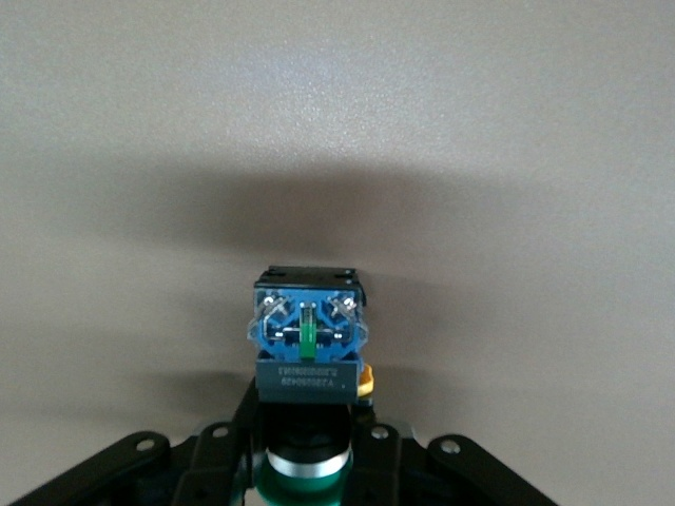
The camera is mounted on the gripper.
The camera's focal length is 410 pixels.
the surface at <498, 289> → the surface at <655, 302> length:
6 cm
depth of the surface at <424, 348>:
16 cm
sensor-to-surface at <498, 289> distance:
15 cm
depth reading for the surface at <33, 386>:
16 cm
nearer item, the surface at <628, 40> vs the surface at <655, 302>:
the surface at <628, 40>
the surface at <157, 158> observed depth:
14 cm
